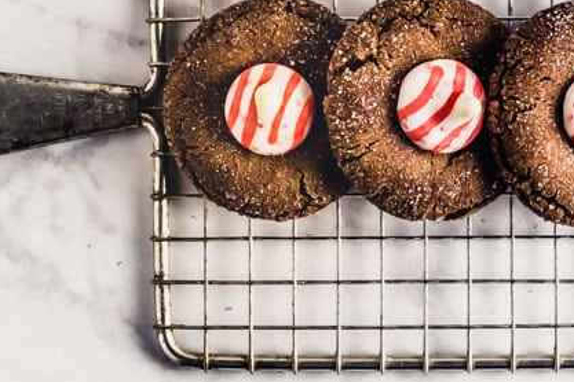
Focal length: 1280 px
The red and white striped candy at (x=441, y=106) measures 2.2 cm across.
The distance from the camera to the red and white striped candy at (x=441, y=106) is 29.6 cm.
